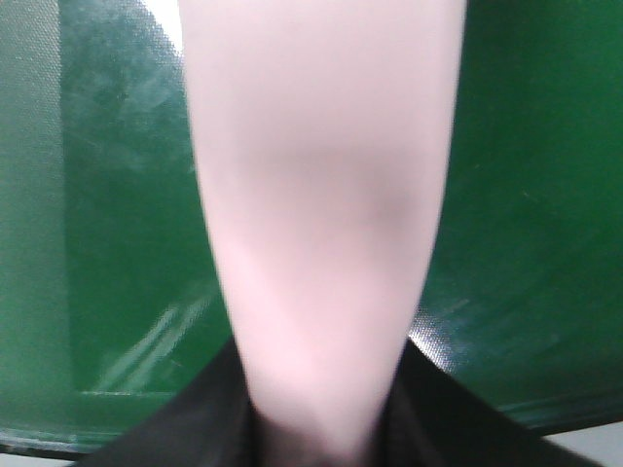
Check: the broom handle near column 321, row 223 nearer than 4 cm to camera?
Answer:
No.
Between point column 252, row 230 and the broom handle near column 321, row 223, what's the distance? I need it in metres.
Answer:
Roughly 0.011 m.
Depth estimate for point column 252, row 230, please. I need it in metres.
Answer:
Estimated at 0.075 m.
